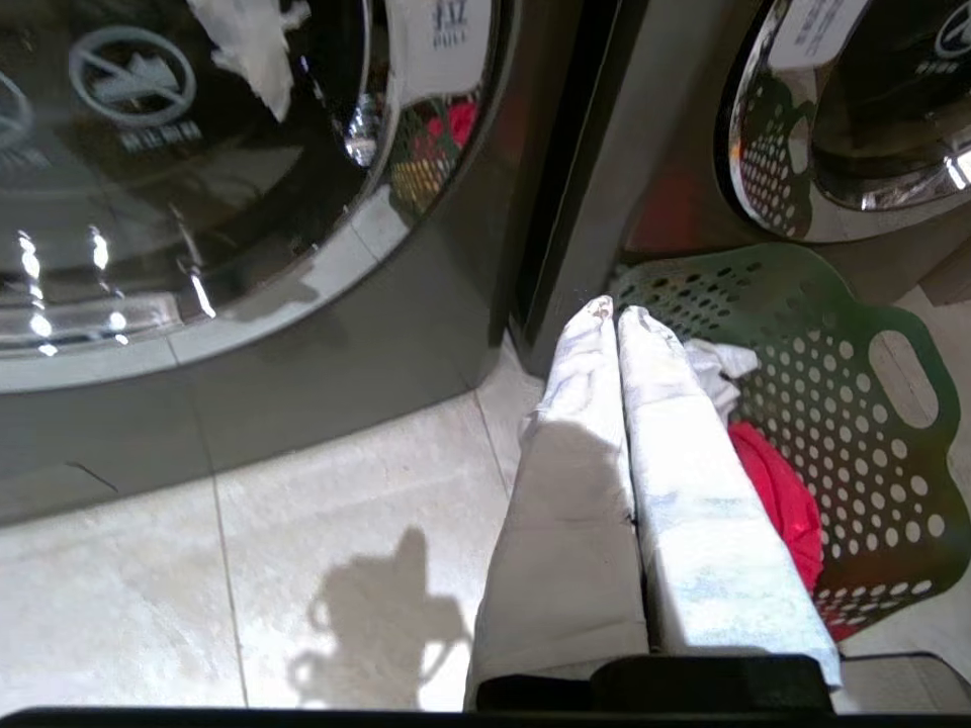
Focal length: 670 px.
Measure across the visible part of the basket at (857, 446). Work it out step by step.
Physical size: about 36.8 cm
Endpoints: (729, 250), (949, 588)
Size in the image = sqrt((949 - 729)^2 + (588 - 250)^2) = 403 px
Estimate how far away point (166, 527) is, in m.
0.752
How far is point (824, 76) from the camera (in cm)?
45.8
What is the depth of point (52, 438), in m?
0.572
